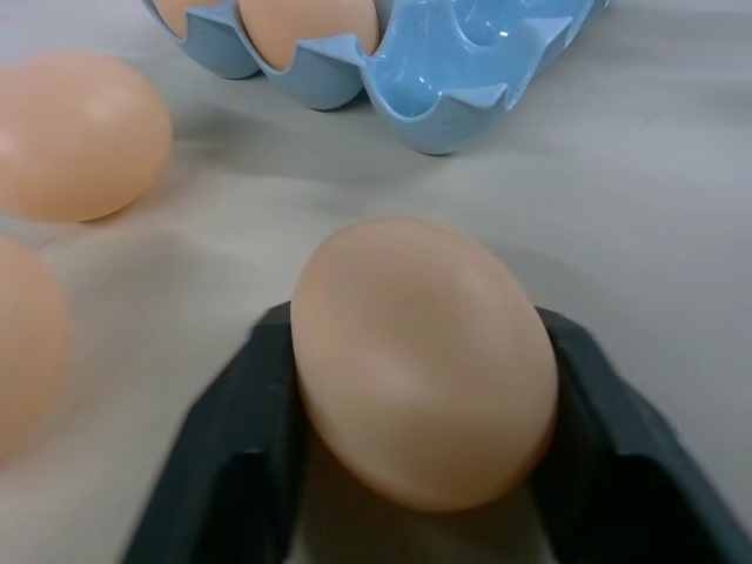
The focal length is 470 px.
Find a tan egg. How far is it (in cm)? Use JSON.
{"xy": [424, 355], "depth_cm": 6.6}
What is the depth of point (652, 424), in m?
0.061
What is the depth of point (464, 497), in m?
0.063
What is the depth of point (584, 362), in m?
0.070
